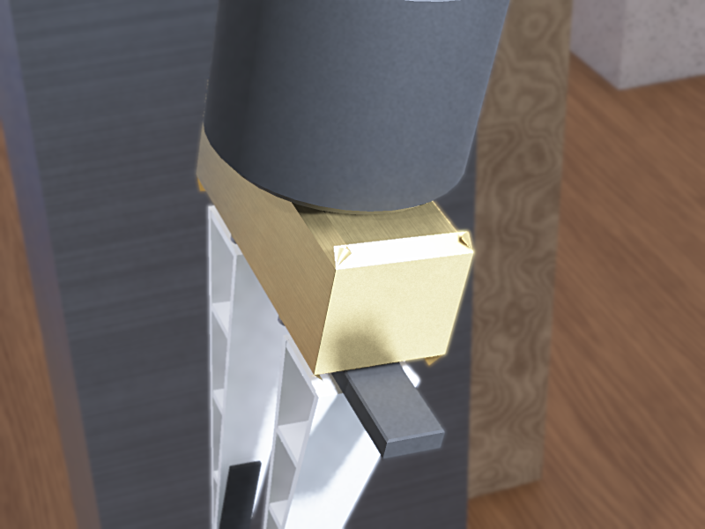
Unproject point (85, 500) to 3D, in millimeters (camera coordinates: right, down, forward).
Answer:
(-215, 190, 1078)

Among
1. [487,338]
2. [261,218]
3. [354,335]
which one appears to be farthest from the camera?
[487,338]

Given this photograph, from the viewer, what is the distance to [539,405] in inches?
61.53

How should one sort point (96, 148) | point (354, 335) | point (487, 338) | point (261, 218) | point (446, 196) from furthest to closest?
point (487, 338)
point (446, 196)
point (96, 148)
point (261, 218)
point (354, 335)

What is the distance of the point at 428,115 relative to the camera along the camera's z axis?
0.284 m

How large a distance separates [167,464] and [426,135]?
670 mm

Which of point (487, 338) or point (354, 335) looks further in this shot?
point (487, 338)

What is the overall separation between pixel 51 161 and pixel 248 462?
0.419 metres

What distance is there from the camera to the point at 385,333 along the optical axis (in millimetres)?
305

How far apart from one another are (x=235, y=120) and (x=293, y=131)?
0.016 meters

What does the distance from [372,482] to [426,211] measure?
71.2 cm

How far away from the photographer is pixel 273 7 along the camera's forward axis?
273 millimetres

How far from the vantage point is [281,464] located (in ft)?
1.160

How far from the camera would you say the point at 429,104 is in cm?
28.3

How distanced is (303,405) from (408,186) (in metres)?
0.076

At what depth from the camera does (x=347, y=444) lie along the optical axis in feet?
1.091

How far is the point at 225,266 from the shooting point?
37.6 cm

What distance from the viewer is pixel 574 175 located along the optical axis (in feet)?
7.449

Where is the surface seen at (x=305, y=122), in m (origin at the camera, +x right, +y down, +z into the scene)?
(-0.010, -0.030, 0.282)

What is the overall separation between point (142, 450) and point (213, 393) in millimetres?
531

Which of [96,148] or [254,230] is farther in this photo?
[96,148]

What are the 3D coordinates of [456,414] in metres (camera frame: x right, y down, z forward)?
(0.076, 0.111, 0.988)

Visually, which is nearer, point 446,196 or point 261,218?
point 261,218
